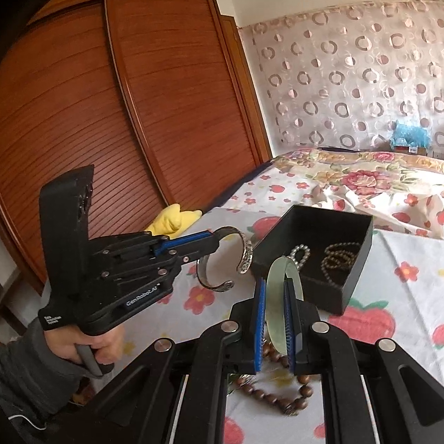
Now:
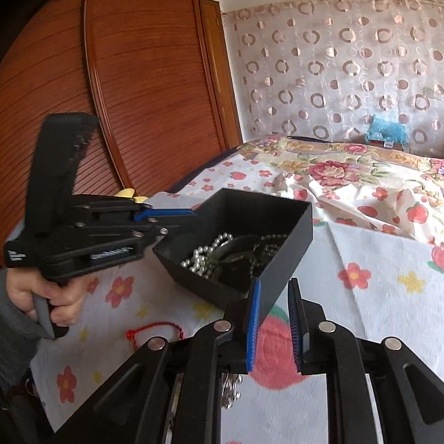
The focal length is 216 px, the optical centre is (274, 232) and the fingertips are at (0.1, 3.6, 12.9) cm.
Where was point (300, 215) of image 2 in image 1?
[367, 226]
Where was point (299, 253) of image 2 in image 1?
[364, 256]
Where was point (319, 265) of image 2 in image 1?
[379, 265]
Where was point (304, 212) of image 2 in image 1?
[369, 224]
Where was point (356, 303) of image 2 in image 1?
[410, 292]
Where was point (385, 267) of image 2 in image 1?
[429, 263]
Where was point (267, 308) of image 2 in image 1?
[346, 301]
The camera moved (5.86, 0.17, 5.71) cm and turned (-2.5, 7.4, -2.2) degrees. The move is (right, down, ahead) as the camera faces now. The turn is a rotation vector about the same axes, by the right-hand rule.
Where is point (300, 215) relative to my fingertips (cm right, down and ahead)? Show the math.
Same point in image 1: (367, 226)
Lens distortion: too large to triangulate
Estimated depth ~ 23.4 cm
Right of the camera = (x - centre x) * depth / focal length = (300 - 274) * 23.4 / 216 = 2.8 cm
Down from the camera = (y - centre y) * depth / focal length = (215 - 232) * 23.4 / 216 = -1.8 cm
From the fingertips = (right, down, depth) - fingertips = (2.8, -1.8, 23.4) - (0.1, 3.6, 12.9) = (2.7, -5.4, 10.5) cm
Would closing now pinch that exact spot? no
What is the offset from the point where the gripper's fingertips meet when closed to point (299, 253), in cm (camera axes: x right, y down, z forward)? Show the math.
Same point in image 1: (364, 256)
Lens distortion: too large to triangulate
Estimated depth ~ 22.3 cm
Right of the camera = (x - centre x) * depth / focal length = (299 - 274) * 22.3 / 216 = 2.6 cm
Down from the camera = (y - centre y) * depth / focal length = (253 - 232) * 22.3 / 216 = 2.2 cm
From the fingertips = (right, down, depth) - fingertips = (2.6, 2.2, 22.3) - (0.1, 3.6, 12.9) = (2.5, -1.4, 9.4) cm
Would closing now pinch that exact spot? no
